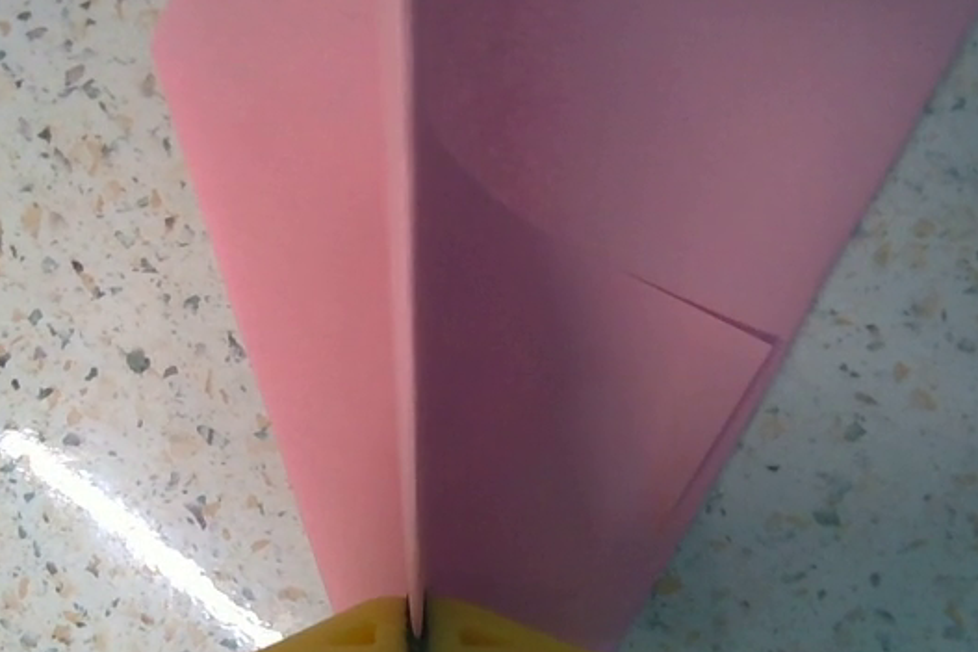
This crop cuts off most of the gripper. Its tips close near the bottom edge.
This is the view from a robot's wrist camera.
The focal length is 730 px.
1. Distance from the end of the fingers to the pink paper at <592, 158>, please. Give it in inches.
approx. 3 inches
